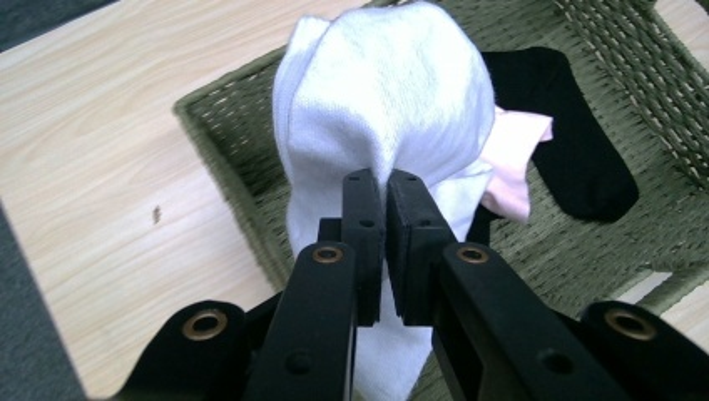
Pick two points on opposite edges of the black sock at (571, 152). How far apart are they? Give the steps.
True span ≈ 18.7 cm
Endpoints: (515, 50), (610, 221)
Span in the image = √((610 − 515)² + (221 − 50)²) = 196 px
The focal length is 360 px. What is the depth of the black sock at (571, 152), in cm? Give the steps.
Depth = focal length × true span / span in the image = 360 × 18.7 / 196 = 34.3 cm
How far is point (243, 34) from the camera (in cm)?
36.4
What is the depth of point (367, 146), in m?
0.11
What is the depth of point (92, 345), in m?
0.30
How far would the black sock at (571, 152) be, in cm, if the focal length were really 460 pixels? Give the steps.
Depth = focal length × true span / span in the image = 460 × 18.7 / 196 = 43.9 cm
